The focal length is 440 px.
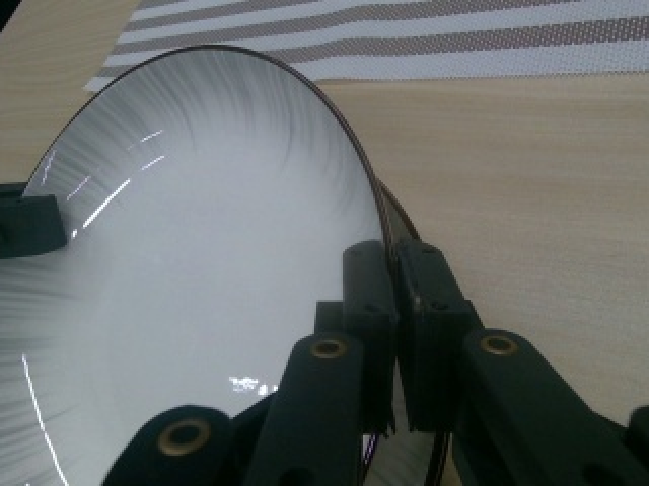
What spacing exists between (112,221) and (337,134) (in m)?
0.11

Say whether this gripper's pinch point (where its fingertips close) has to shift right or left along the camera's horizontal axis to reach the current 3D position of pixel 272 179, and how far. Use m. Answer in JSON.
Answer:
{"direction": "left", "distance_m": 0.035}

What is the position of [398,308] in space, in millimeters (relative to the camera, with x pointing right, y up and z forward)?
(16, -14, 93)

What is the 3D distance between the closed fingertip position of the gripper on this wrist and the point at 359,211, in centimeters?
3.6

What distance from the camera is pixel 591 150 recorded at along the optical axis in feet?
0.51

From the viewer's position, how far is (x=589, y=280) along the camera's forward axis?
13.9 centimetres

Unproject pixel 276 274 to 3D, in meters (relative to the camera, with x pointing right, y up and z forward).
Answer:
(-0.018, -0.012, 0.167)

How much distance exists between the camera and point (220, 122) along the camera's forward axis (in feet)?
0.59

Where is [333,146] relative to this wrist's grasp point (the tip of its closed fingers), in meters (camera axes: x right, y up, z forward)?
(-0.012, 0.039, 0.039)

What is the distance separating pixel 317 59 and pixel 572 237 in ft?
0.53

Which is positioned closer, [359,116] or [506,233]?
[506,233]

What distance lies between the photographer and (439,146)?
185 mm

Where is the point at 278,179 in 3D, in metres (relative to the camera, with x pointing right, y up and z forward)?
(-0.017, 0.024, 0.170)

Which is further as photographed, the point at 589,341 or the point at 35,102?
the point at 35,102

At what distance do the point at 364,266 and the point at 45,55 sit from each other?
460 mm

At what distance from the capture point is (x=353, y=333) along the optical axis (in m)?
0.08

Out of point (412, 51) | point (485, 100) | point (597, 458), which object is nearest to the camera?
point (597, 458)

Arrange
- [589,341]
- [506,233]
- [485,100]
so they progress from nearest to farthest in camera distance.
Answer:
[589,341], [506,233], [485,100]

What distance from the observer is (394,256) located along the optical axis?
10.7 cm

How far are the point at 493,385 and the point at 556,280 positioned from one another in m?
0.10

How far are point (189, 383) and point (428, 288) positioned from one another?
12.9 cm

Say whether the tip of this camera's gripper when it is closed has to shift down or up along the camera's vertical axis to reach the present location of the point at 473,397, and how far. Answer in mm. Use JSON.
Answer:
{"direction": "down", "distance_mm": 17}

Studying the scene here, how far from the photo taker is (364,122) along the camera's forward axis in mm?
209

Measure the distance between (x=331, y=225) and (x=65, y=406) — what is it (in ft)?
0.45

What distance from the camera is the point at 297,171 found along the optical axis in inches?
6.51

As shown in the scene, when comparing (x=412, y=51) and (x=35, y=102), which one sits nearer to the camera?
(x=412, y=51)

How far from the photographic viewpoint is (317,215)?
0.16 m
